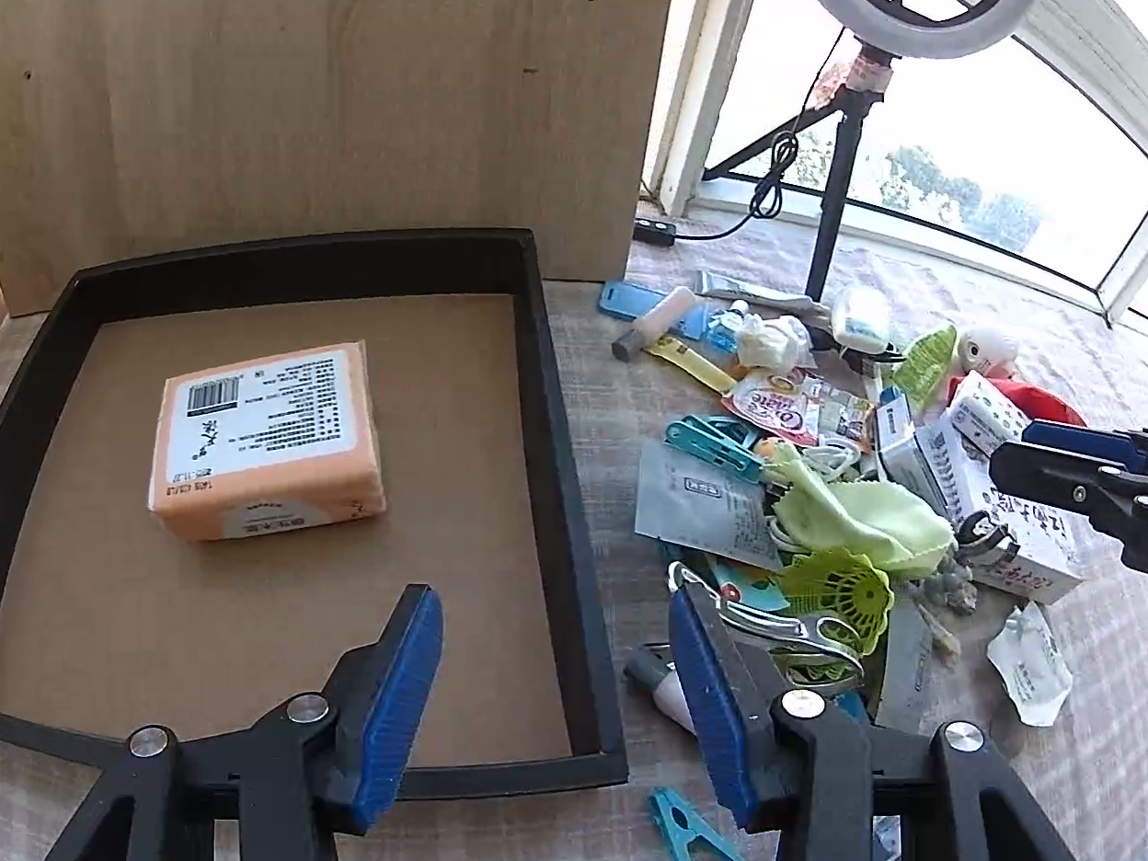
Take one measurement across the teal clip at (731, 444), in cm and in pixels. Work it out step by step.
Physical span ≈ 4.9 cm
Endpoints: (679, 420), (762, 459)
Span in pixels = √((762 − 679)² + (459 − 420)²) = 92 px
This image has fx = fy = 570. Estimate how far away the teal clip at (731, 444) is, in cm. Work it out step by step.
Distance from the camera = focal length × physical span / span in pixels = 570 × 4.9 / 92 = 30.4 cm
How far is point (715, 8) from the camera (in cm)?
32.9
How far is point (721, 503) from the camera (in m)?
0.26
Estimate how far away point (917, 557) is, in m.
0.22
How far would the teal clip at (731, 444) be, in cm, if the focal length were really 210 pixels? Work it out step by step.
Distance from the camera = focal length × physical span / span in pixels = 210 × 4.9 / 92 = 11.2 cm
